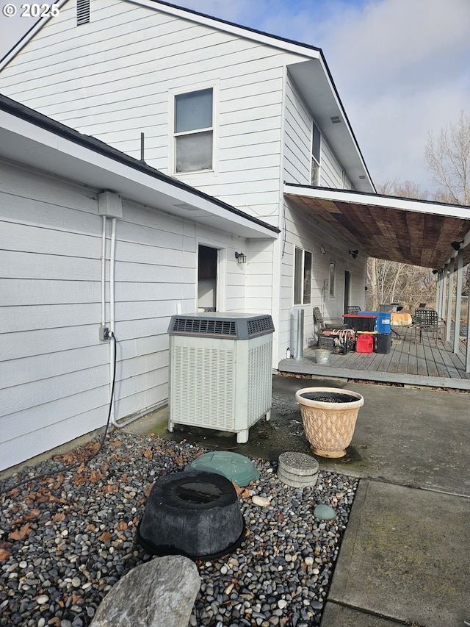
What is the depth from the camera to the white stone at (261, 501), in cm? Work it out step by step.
Opposite edges: (251, 499), (270, 503)
True size across the line of sight ≈ 12.4 cm
Size in pixels = √((270 - 251)² + (503 - 499)²) = 19 px
Focal length ≈ 400 px
Depth = focal length · true size / size in pixels = 400 · 12.4 / 19 = 261.1 cm
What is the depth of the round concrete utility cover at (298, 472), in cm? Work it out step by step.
Opposite edges: (277, 470), (318, 470)
True size across the line of sight ≈ 29.3 cm
Size in pixels = 318 - 277 = 41 px
Depth = focal length · true size / size in pixels = 400 · 29.3 / 41 = 285.9 cm
